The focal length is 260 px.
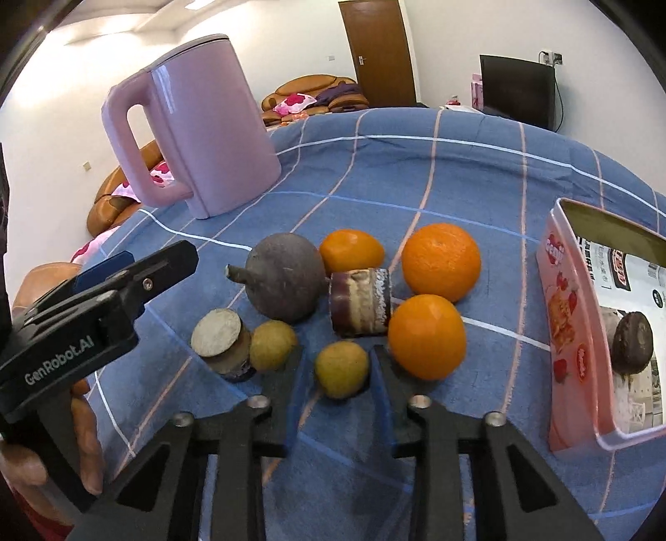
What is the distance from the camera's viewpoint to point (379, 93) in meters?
3.14

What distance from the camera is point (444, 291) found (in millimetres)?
125

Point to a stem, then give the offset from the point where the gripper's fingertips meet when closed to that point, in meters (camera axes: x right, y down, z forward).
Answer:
[237,274], offset (-0.051, -0.043, -0.006)

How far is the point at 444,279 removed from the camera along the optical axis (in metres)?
0.12

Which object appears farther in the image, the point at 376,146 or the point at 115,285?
the point at 376,146

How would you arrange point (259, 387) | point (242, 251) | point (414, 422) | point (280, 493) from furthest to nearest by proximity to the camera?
1. point (242, 251)
2. point (259, 387)
3. point (280, 493)
4. point (414, 422)

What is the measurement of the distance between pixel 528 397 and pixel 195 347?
175 mm

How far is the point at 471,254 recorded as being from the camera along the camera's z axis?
123mm

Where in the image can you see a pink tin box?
(570, 316)

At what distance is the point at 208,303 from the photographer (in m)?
0.18

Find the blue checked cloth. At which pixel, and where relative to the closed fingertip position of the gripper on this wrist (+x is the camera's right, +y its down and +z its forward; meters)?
[479, 167], offset (0.131, -0.147, 0.061)

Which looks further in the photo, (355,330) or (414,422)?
(355,330)

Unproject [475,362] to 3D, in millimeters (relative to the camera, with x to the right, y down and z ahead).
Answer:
(72, 39, 113)

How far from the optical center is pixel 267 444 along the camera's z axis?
61 mm

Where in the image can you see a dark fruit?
(633, 341)

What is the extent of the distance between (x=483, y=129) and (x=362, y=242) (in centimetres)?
18.5

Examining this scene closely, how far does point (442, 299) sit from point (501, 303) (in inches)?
2.32

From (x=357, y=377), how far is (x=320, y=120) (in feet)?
1.03

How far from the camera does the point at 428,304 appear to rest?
104mm

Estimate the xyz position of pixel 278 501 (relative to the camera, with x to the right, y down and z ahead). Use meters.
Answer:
(-0.027, 0.100, 0.086)

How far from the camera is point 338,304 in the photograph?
0.12 m
